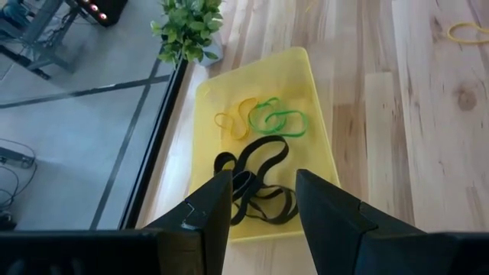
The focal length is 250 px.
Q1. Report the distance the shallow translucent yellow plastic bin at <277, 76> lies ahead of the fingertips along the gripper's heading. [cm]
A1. Estimated 31.7 cm.

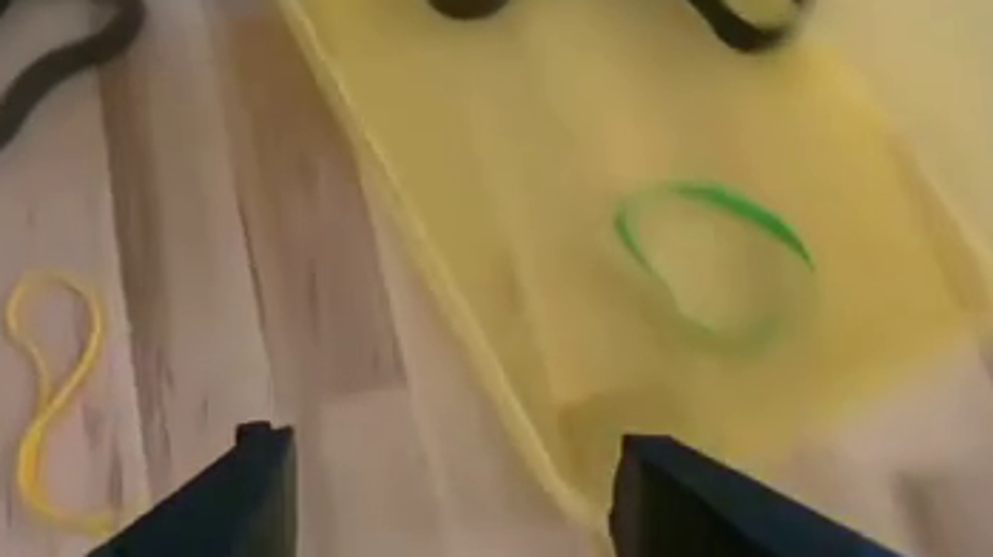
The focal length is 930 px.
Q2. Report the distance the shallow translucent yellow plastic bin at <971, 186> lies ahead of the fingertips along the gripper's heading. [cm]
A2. Estimated 20.1 cm.

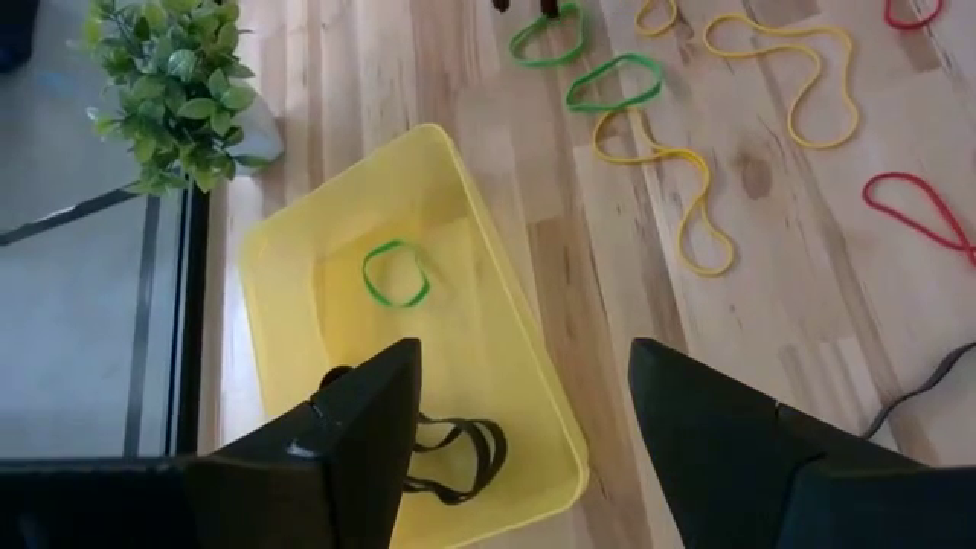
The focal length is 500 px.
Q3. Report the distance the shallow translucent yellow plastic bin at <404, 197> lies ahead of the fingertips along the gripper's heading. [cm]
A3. Estimated 29.7 cm.

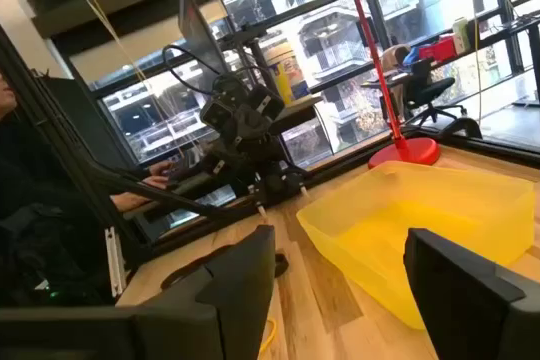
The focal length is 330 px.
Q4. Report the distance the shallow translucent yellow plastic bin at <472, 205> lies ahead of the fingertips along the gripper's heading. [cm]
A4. Estimated 27.8 cm.

